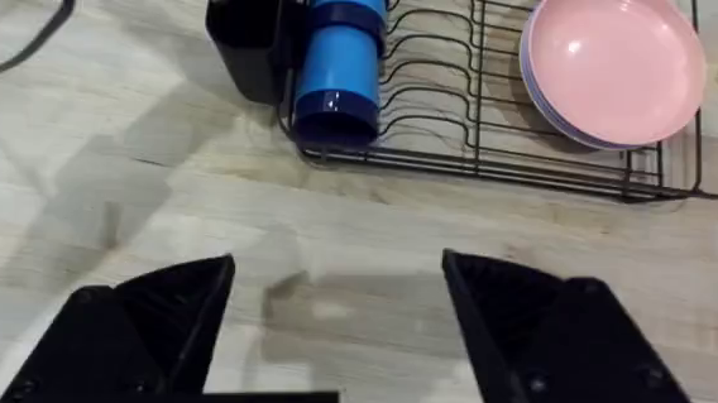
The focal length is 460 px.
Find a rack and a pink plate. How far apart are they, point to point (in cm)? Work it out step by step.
Rack: pixel (478, 152), depth ≈ 47.3 cm
Pink plate: pixel (611, 57), depth ≈ 46.5 cm
Gap in the image plane ≈ 16.2 cm
Depth gap = 47.3 - 46.5 = 0.8 cm
Distance = sqrt(gap in the image plane^2 + depth gap^2) = sqrt(16.2^2 + 0.8^2) = 16.2 cm
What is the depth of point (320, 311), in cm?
43.4
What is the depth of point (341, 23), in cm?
39.0
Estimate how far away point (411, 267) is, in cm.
44.7
